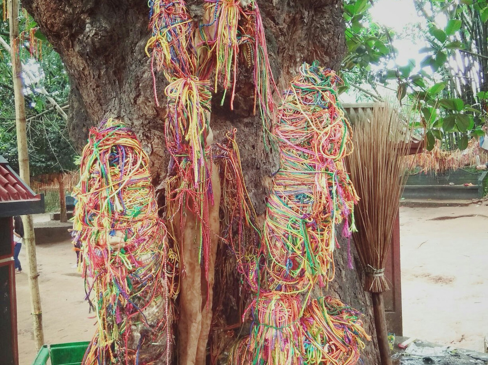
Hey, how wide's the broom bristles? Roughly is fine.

Roughly 0.2 metres.

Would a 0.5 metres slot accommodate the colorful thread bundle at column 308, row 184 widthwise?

Yes

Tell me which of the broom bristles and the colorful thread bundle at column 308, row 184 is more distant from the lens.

I'd go with the broom bristles.

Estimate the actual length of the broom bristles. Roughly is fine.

My estimate is 0.8 metres.

